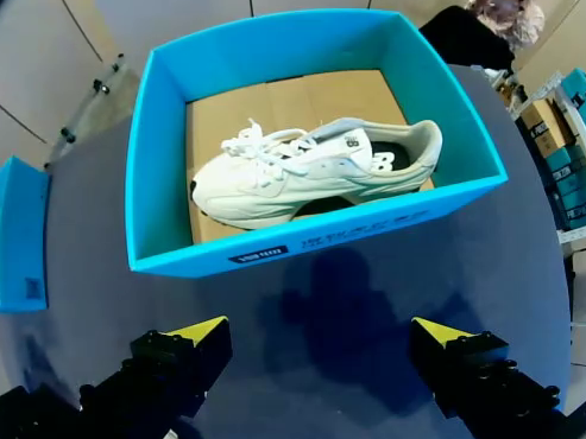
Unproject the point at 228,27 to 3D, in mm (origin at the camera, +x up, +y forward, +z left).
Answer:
(258, 257, 95)

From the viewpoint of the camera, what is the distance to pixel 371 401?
0.260m

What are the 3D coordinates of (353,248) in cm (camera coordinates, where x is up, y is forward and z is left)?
(-3.7, 31.5, -7.8)

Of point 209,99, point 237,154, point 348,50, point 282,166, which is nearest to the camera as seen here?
point 282,166

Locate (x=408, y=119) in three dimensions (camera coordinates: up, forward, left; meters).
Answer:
(0.165, 0.351, -0.181)

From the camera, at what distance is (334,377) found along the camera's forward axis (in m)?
0.273

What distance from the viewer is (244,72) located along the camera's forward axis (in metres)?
0.350

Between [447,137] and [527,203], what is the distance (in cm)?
26.0

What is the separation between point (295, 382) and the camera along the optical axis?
0.274 meters

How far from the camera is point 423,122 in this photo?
223 millimetres

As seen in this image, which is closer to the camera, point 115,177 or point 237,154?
point 237,154

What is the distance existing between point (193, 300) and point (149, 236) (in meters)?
0.132

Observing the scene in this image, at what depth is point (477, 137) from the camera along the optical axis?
8.38 inches

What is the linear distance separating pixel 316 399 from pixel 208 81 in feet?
1.622

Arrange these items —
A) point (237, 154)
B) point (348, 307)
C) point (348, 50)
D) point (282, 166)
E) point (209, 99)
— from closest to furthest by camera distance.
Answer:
1. point (282, 166)
2. point (237, 154)
3. point (348, 307)
4. point (348, 50)
5. point (209, 99)

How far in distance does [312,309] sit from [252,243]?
5.97 inches

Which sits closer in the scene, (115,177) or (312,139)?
(312,139)

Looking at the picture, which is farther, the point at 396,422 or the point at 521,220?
the point at 521,220

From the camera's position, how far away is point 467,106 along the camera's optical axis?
0.213m

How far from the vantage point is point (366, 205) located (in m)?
0.184

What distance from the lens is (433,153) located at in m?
0.217

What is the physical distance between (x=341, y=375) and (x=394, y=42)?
501 mm

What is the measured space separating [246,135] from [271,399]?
33.2 centimetres
